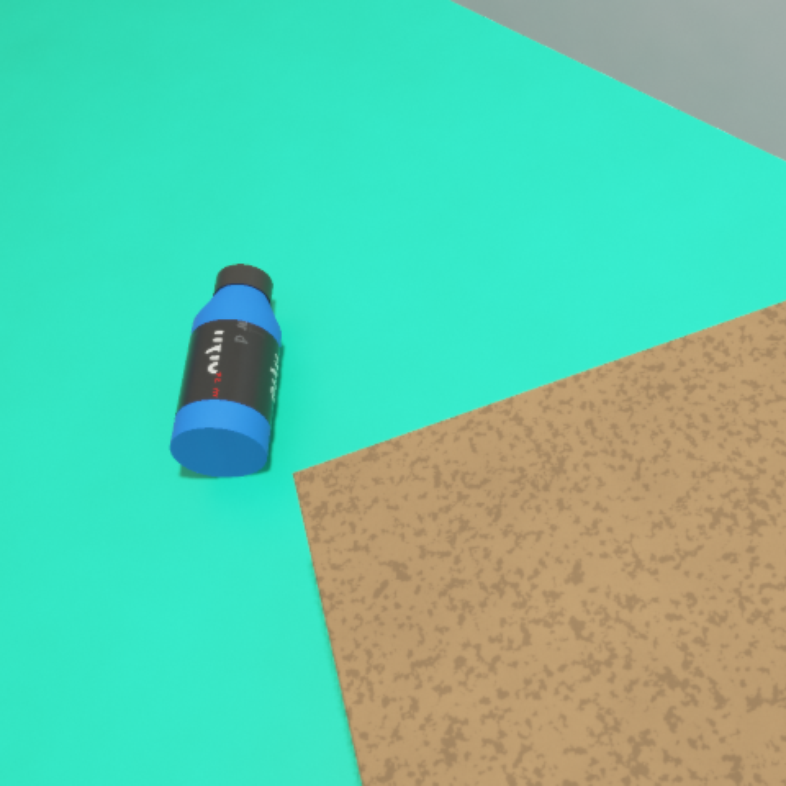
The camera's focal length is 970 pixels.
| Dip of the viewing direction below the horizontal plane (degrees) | 53 degrees |
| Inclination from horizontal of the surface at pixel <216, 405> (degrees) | 15 degrees |
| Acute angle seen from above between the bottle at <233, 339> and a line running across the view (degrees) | 88 degrees |
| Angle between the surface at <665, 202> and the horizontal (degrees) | 0 degrees |
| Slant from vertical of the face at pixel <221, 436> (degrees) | 1 degree |
